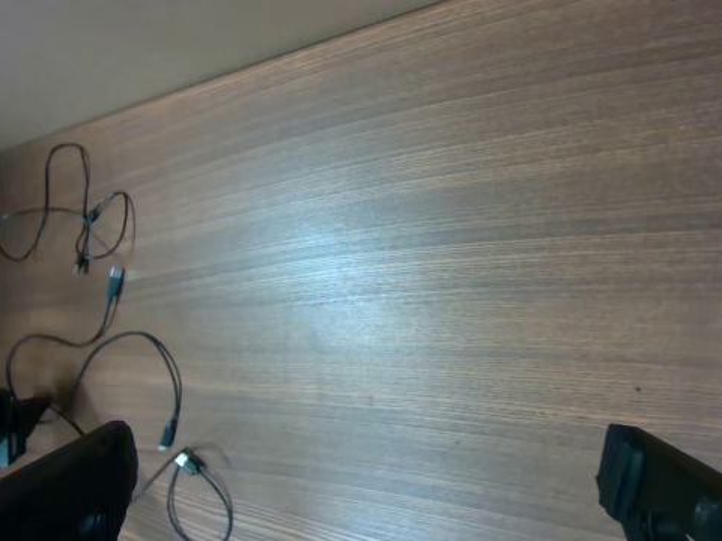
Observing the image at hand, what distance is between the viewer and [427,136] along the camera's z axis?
1.512 feet

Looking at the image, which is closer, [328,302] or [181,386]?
[328,302]

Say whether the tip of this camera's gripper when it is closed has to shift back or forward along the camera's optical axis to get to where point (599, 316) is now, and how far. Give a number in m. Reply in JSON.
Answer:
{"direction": "forward", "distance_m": 0.285}

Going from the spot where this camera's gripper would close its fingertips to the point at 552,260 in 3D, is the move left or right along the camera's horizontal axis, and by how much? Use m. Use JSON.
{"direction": "right", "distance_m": 0.156}

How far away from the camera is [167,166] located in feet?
2.11

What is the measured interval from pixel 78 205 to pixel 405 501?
624 mm

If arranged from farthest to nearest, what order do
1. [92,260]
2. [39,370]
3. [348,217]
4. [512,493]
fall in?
[39,370]
[92,260]
[348,217]
[512,493]

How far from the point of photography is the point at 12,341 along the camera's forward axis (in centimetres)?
80.6

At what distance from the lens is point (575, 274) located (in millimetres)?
390

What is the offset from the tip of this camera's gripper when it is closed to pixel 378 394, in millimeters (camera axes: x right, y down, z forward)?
(14, 85, 378)

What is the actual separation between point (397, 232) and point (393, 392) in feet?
0.51

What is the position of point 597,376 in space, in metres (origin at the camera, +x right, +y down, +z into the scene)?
(0.187, 0.084, 0.378)

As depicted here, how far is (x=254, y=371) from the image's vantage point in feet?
1.80

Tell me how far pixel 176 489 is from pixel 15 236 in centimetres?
51.9

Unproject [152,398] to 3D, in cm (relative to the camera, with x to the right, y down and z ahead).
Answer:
(-26.7, 16.5, 63.2)

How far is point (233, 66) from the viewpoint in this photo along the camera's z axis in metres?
0.59

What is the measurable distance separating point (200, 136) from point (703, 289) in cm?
55.5

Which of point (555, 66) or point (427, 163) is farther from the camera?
point (427, 163)

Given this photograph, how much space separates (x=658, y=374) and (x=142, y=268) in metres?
0.60

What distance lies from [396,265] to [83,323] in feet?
1.66

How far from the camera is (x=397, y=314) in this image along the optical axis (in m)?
0.47

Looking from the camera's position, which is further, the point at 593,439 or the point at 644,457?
the point at 593,439

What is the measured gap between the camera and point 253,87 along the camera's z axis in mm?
574

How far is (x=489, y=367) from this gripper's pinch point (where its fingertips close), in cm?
34.7

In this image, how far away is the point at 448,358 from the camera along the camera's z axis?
0.44 m

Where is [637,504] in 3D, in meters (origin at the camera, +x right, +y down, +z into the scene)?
(0.049, 0.041, 0.084)

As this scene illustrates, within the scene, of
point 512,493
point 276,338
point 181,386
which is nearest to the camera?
point 512,493
